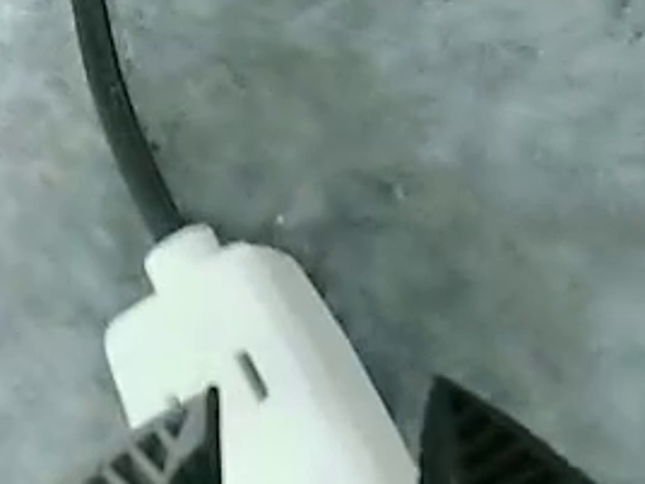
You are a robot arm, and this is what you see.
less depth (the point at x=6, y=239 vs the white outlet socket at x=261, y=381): white outlet socket at x=261, y=381
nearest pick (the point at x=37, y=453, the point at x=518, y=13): point at x=518, y=13
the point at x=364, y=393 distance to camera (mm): 159
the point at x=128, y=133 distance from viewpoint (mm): 176
